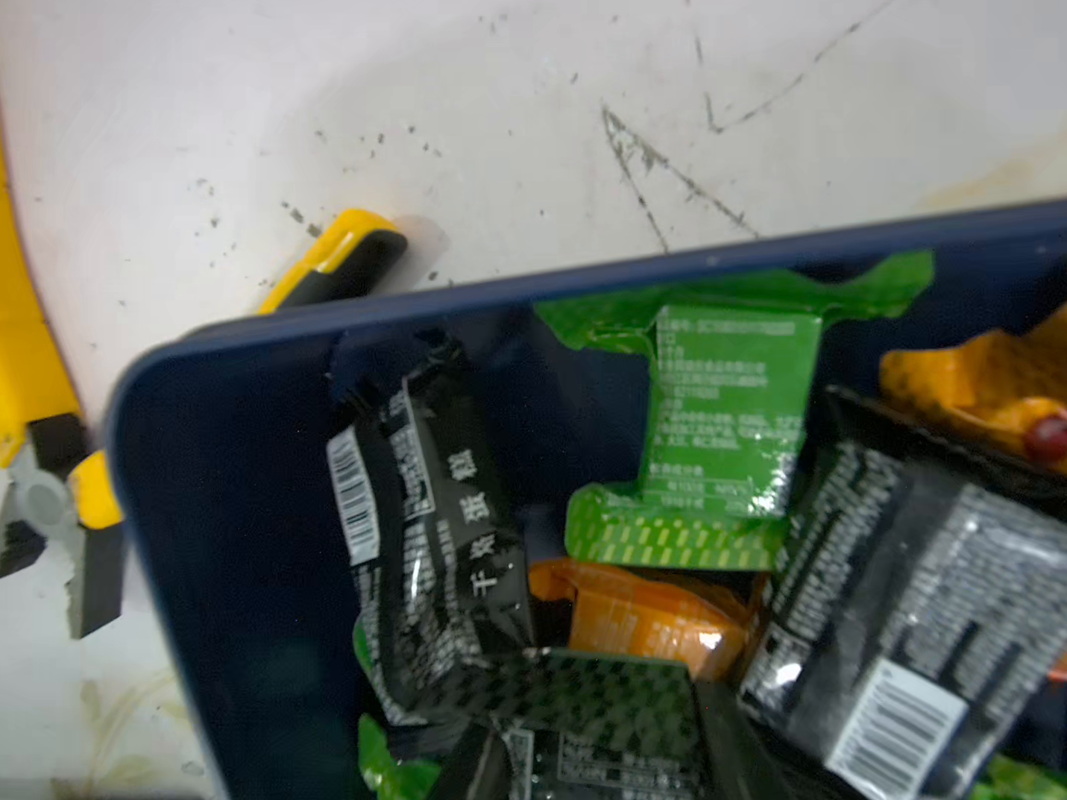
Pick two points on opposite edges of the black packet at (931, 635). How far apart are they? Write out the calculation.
True size ~ 6.7 cm
Edges: (868, 799), (1002, 454)
Size in the image = sqrt((1002 - 868)**2 + (799 - 454)**2) = 370 px
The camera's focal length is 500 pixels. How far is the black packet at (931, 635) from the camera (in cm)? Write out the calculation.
Depth = focal length * true size / size in the image = 500 * 6.7 / 370 = 9.1 cm
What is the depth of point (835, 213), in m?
0.109
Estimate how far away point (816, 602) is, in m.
0.096
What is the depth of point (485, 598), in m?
0.094
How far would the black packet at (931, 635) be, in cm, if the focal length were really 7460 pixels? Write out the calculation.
Depth = focal length * true size / size in the image = 7460 * 6.7 / 370 = 135.1 cm
